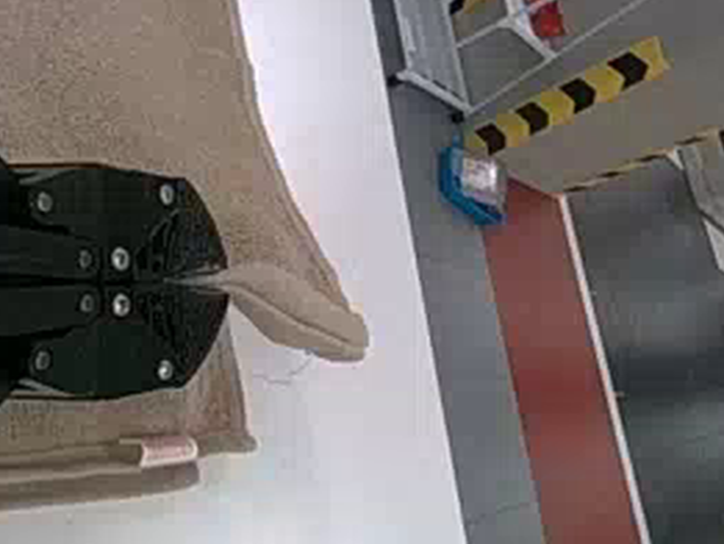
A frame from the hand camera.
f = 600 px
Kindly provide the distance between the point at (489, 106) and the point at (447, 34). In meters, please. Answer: 0.36 m
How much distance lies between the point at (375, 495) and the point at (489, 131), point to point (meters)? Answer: 2.11 m
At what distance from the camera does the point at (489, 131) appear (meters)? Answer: 2.33 m
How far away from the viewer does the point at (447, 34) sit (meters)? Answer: 2.41 m
